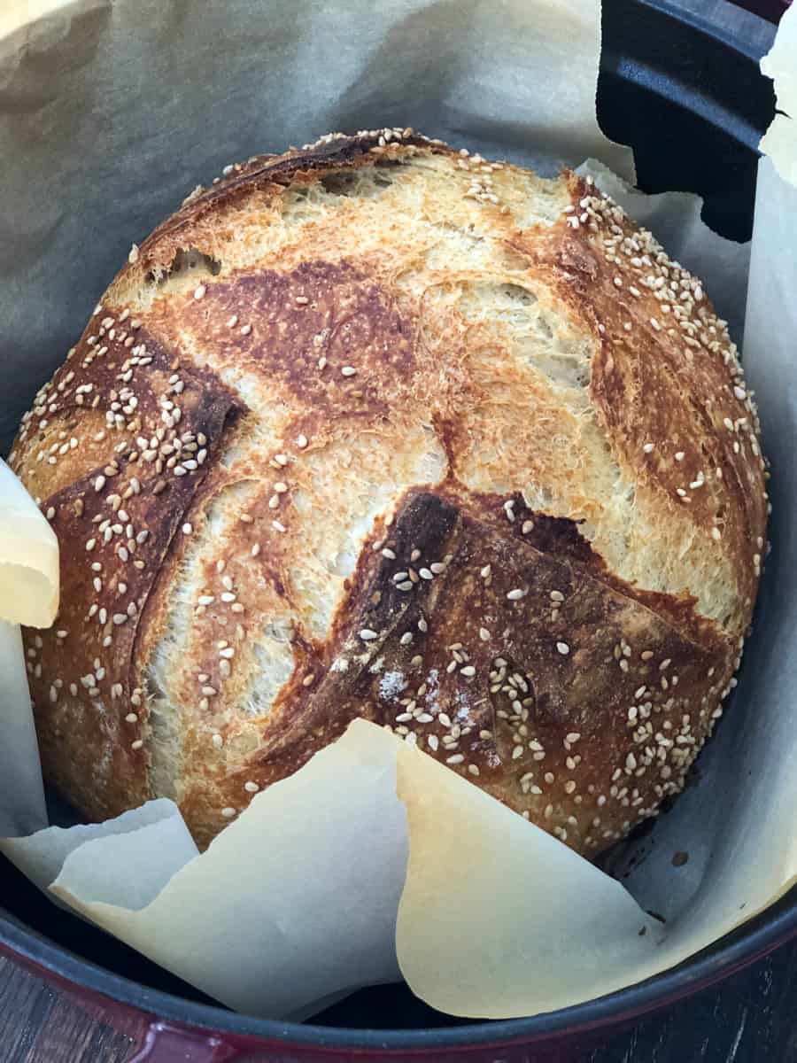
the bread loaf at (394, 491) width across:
20.5 cm
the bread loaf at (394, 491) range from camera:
50.8 cm
